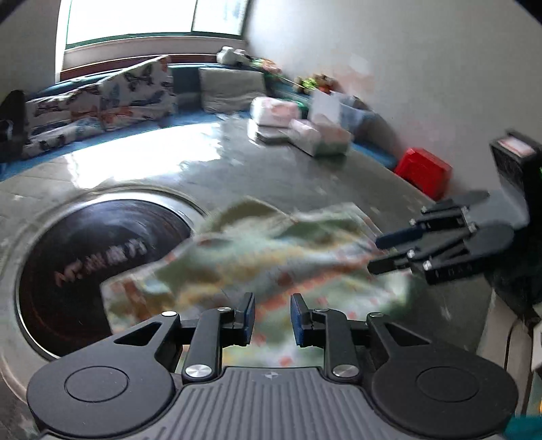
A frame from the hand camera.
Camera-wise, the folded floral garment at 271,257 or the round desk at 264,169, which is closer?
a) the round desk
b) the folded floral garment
b
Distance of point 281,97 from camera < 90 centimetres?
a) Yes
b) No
b
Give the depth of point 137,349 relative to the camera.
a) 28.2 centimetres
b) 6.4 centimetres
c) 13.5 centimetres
b
